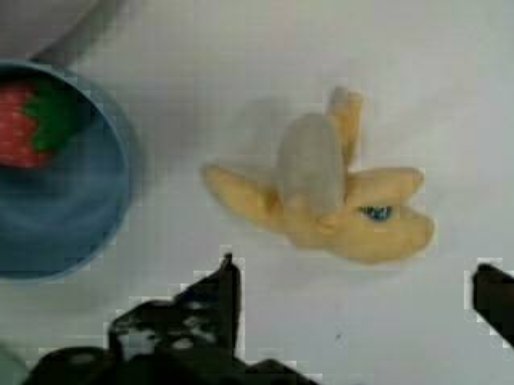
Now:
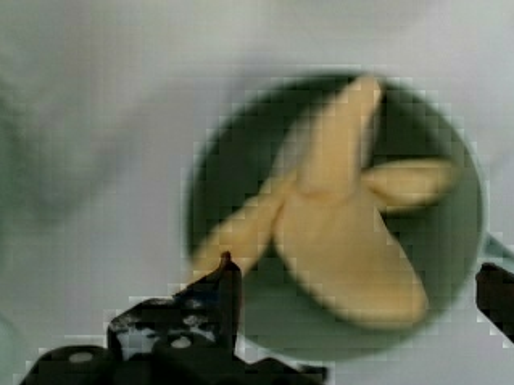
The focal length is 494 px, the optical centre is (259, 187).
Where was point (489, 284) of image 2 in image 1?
on the gripper
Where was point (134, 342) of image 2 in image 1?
on the gripper
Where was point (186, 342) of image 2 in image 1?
on the gripper
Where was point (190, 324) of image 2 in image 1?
on the gripper
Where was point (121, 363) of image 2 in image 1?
on the gripper
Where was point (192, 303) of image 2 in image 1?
on the gripper
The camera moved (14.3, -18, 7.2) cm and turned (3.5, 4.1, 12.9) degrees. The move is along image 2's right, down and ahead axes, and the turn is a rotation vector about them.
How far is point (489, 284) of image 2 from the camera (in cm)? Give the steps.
Match in image 1: it moves with the camera, so can't triangulate
Depth: about 15.5 cm
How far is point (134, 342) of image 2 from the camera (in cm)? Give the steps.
Match in image 1: it moves with the camera, so can't triangulate
Depth: about 10.3 cm
